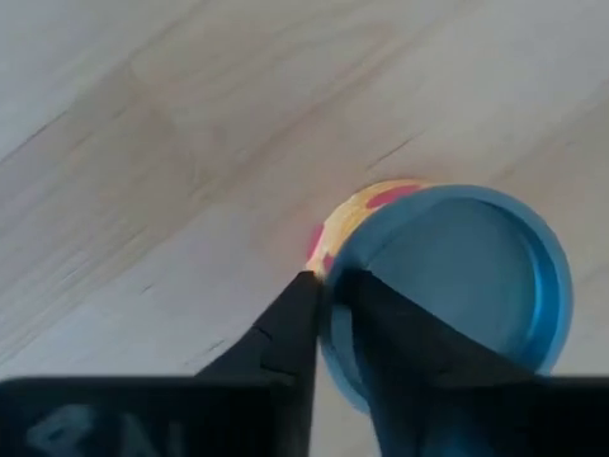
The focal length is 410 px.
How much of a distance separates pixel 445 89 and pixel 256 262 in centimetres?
7.4

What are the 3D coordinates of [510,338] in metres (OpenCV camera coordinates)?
(0.058, 0.031, 0.118)

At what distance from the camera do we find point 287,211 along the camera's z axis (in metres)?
0.120

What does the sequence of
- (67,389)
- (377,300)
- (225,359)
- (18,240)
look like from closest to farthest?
1. (67,389)
2. (225,359)
3. (377,300)
4. (18,240)

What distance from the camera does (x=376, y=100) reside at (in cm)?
11.7

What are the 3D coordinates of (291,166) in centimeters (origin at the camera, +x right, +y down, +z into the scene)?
(-0.4, -1.8, 11.8)

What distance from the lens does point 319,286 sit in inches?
4.00

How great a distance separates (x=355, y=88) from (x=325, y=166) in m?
0.023

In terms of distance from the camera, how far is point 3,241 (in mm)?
113

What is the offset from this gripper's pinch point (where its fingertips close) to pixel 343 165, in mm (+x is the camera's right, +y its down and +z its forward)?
(5, -36, 10)

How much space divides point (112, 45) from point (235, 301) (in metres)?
0.078

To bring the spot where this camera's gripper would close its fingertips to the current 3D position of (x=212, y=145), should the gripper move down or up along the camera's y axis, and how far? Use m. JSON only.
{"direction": "up", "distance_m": 0.041}

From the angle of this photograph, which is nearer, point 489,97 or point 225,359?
point 225,359

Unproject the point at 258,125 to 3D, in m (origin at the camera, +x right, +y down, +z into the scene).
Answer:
(-0.013, -0.029, 0.115)

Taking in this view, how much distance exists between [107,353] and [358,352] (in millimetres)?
77

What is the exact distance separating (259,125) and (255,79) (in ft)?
0.040

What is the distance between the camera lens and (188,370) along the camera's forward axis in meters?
0.125

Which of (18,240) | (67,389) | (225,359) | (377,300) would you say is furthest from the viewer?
(18,240)

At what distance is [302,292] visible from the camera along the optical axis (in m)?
0.094

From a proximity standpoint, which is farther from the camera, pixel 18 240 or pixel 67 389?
pixel 18 240

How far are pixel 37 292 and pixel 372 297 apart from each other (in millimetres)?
95

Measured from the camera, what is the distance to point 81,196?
0.113m

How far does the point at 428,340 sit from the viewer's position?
0.072 metres

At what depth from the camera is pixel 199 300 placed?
0.122 m

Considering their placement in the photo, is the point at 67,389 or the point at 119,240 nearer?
the point at 67,389

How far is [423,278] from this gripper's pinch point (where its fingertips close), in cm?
2.6

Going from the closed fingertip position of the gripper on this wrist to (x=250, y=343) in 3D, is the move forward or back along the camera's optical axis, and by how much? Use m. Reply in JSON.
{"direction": "back", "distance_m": 0.041}
